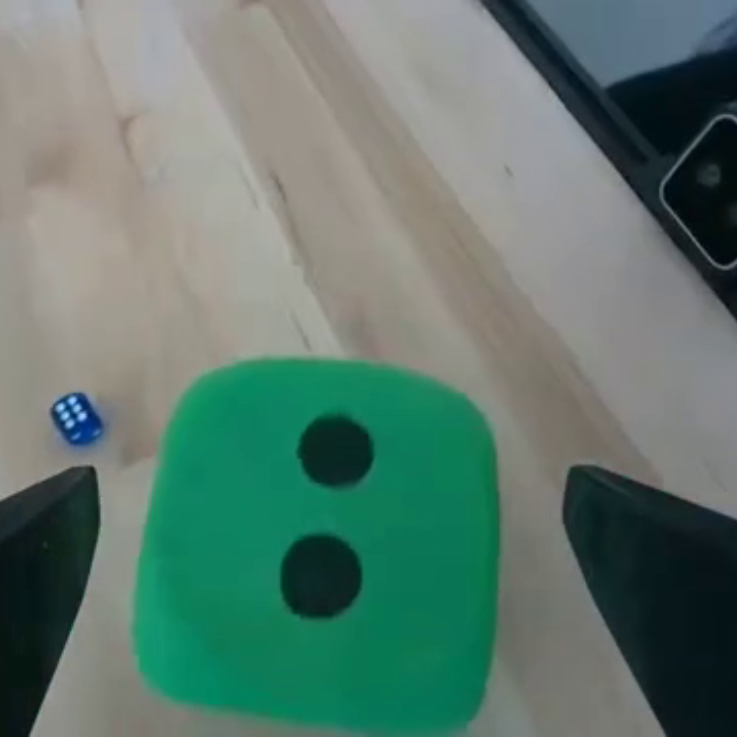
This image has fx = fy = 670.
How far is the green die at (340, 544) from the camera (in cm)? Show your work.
Real size ≈ 7.4 cm
Edges: (148, 525), (497, 560)
Size in the image = √((497 − 148)² + (560 − 525)²) = 351 px
Distance from the camera = focal length × real size ÷ size in the image = 670 × 7.4 ÷ 351 = 14.1 cm
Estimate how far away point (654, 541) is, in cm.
8.5
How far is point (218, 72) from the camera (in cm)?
30.8
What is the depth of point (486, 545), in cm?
13.9
